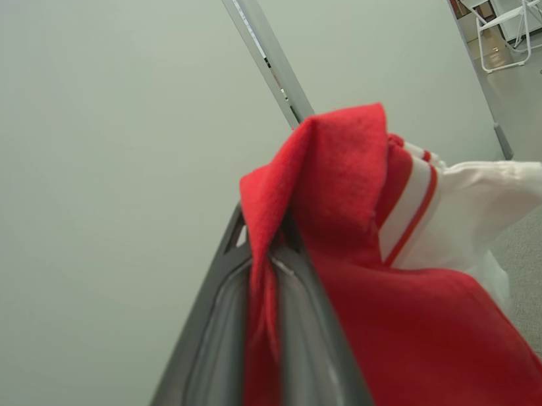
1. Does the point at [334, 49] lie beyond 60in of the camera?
No
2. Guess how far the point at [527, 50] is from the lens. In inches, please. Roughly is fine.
About 119in
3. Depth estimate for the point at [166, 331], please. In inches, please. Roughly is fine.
About 20in
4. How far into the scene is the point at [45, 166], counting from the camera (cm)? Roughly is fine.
About 42cm
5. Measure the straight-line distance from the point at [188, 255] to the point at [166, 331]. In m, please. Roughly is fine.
About 0.13m
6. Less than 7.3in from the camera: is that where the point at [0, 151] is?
No
